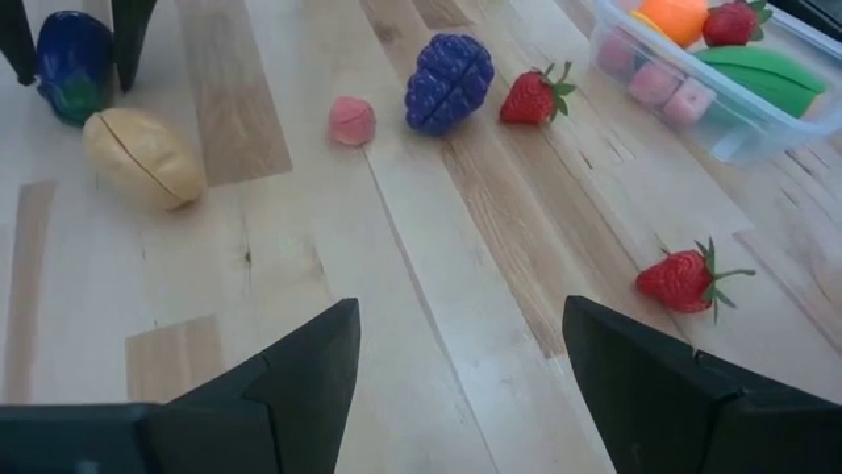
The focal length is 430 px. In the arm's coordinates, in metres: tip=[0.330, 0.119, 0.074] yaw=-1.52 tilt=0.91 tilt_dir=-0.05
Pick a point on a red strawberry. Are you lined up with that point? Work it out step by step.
Red strawberry: at (734, 20)
Going straight down, the gripper lands at: (416, 391)
Error right in the image ≈ 0.214 m
Error up in the image ≈ 0.243 m
Image right, in the arm's axes = (cos(yaw), sin(yaw)) = (cos(-1.52), sin(-1.52)) = (0.051, -0.999)
Image up, in the arm's axes = (-sin(yaw), cos(yaw)) = (0.999, 0.051)
Move = error right · image right + error up · image up = 0.214 · (0.051, -0.999) + 0.243 · (0.999, 0.051) = (0.254, -0.201) m
Target = tip + move = (0.330, 0.119) + (0.254, -0.201) = (0.584, -0.082) m
Length of the move = √(0.254² + (-0.201)²) = 0.324 m
Lined up (within 0.02 m)? 0.324 ≥ 0.02, so no
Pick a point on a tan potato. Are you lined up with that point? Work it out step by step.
Tan potato: at (141, 157)
Going straight down, the gripper lands at: (416, 391)
Error right in the image ≈ -0.133 m
Error up in the image ≈ 0.092 m
Image right, in the arm's axes = (cos(yaw), sin(yaw)) = (cos(-1.52), sin(-1.52)) = (0.051, -0.999)
Image up, in the arm's axes = (-sin(yaw), cos(yaw)) = (0.999, 0.051)
Move = error right · image right + error up · image up = -0.133 · (0.051, -0.999) + 0.092 · (0.999, 0.051) = (0.085, 0.138) m
Target = tip + move = (0.330, 0.119) + (0.085, 0.138) = (0.415, 0.257) m
Length of the move = √(0.085² + 0.138²) = 0.162 m
Lined up (within 0.02 m)? 0.162 ≥ 0.02, so no
